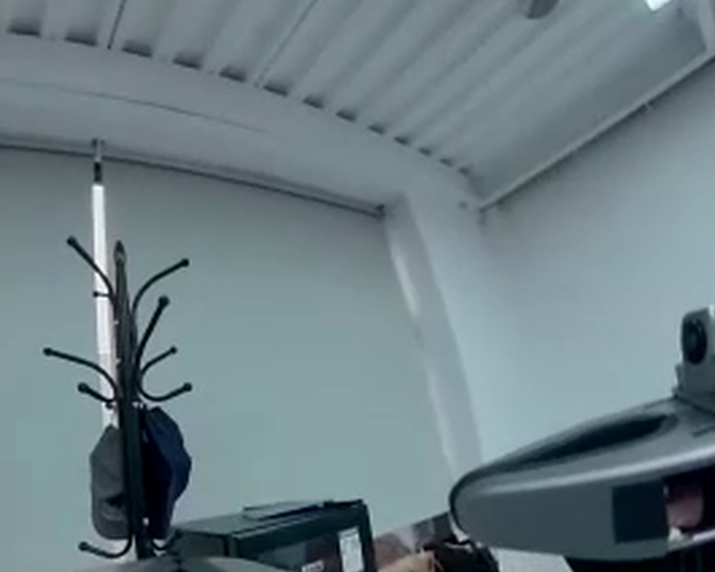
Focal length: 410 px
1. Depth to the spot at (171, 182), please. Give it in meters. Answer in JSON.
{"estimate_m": 1.74}
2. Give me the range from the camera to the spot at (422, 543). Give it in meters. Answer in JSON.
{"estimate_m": 1.86}
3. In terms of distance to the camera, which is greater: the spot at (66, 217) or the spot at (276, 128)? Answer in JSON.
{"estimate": "spot at (276, 128)"}
